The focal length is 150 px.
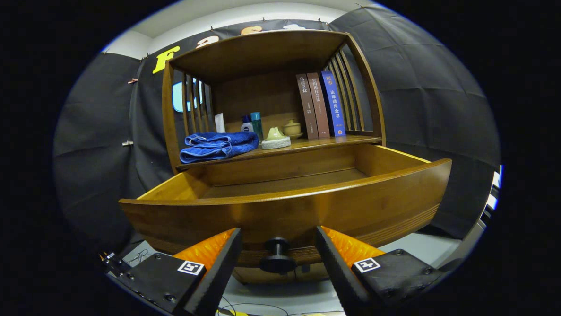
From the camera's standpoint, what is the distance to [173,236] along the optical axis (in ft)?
0.451

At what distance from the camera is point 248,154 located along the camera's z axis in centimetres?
34.4

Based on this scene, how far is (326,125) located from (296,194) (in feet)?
1.391

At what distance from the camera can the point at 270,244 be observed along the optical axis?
12.9 centimetres

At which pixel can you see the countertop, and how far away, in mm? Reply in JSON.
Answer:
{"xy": [332, 142], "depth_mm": 352}

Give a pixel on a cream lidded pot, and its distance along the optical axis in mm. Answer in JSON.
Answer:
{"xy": [292, 128], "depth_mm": 564}

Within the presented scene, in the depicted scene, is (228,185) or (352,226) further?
(228,185)

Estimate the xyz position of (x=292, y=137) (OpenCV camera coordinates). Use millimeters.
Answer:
(44, -87, 575)

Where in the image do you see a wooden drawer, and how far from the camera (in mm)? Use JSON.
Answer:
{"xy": [350, 203], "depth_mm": 127}

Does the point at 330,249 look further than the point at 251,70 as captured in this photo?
No

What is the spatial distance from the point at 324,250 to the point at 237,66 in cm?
64.8

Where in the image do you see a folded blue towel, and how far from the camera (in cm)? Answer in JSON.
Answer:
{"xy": [218, 145], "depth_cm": 34.5}

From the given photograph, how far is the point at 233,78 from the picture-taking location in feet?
1.965

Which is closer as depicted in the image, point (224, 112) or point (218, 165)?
point (218, 165)

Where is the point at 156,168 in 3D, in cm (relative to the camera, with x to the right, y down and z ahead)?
(-102.5, 8.1, 97.8)

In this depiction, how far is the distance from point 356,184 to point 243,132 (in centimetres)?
38.5

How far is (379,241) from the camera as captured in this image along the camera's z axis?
0.437 feet

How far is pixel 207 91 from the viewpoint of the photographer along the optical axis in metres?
0.588

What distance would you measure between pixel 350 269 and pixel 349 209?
0.077 m

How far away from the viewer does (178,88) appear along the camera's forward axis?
0.862 meters

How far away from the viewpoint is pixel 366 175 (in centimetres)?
37.8
